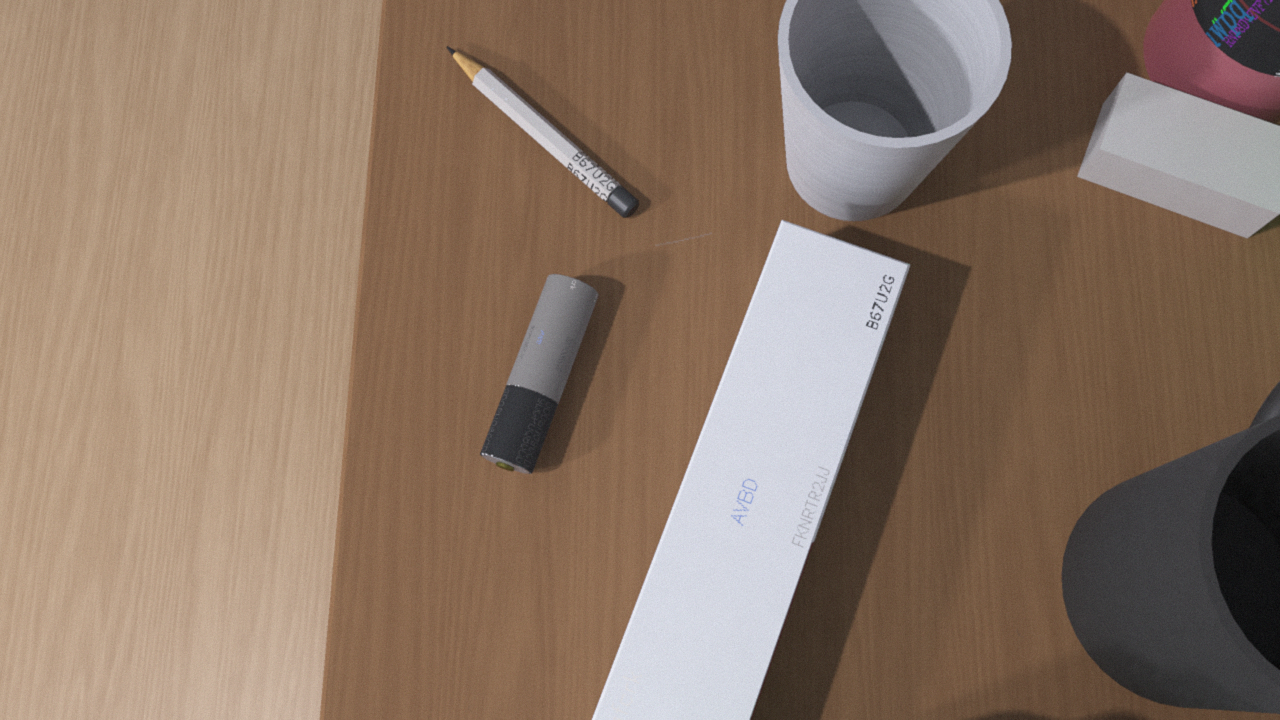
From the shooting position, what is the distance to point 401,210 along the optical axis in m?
0.424

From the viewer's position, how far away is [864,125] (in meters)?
0.423

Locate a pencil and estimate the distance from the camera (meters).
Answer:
[549, 136], 0.421 meters

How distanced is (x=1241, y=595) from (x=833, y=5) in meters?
0.226

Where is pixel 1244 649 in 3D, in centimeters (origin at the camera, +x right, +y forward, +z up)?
(14.1, 27.9, -6.8)

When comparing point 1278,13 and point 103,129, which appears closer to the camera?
point 1278,13

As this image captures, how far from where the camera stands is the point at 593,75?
43.5 centimetres

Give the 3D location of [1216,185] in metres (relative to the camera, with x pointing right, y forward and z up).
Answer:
(0.190, 0.394, 0.058)

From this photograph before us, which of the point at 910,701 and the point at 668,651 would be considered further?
the point at 910,701

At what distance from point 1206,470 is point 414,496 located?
0.239 metres

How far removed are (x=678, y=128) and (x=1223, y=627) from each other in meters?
0.242

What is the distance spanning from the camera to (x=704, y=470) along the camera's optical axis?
1.185 feet

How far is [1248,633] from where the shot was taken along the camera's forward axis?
1.233ft

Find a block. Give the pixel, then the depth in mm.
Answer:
(1186, 156), 397 mm

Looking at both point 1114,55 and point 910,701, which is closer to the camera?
point 910,701

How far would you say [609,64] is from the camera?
43.6 centimetres

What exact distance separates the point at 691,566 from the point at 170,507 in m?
1.025

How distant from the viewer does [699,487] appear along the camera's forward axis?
0.360m

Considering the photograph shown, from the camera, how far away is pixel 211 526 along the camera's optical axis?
48.67 inches
